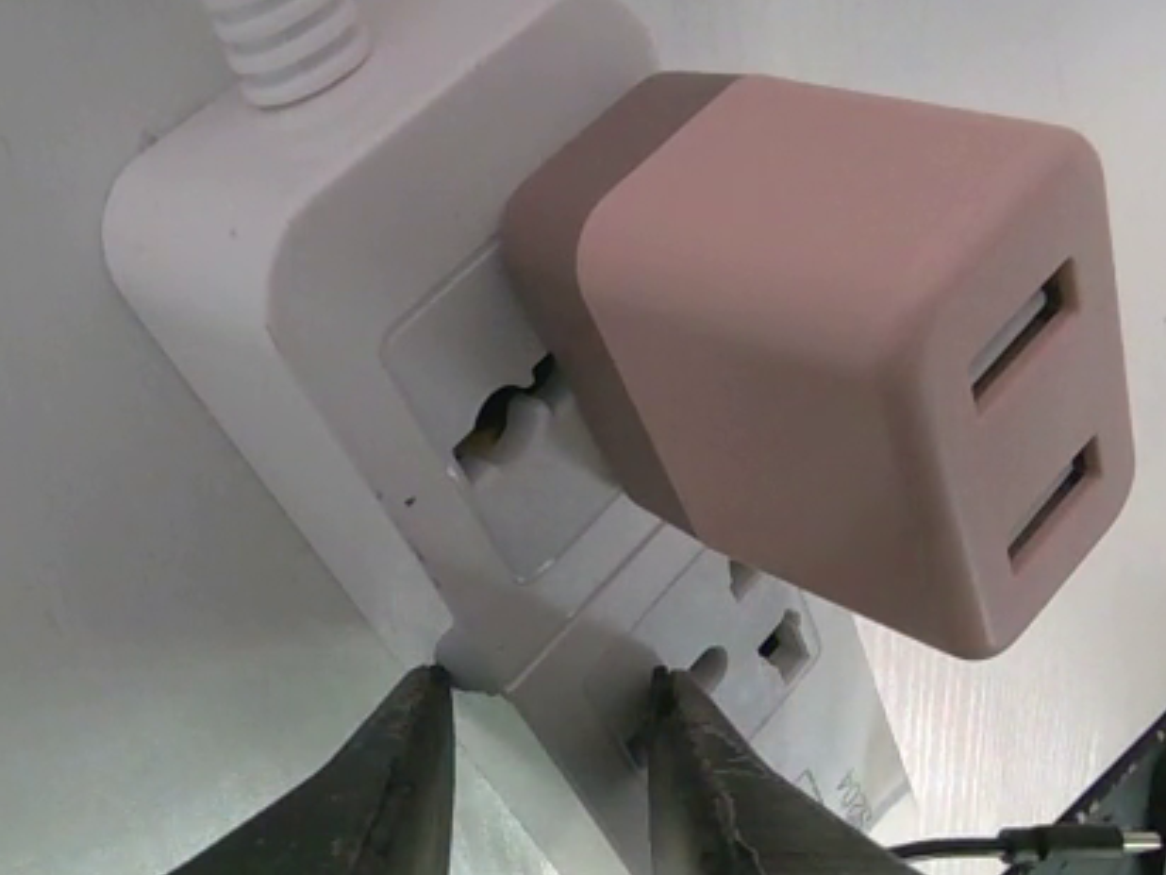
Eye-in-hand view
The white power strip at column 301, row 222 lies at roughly 3.7 inches from the camera.
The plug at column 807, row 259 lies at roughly 3.4 inches from the camera.
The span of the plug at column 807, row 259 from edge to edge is 2.0 inches.
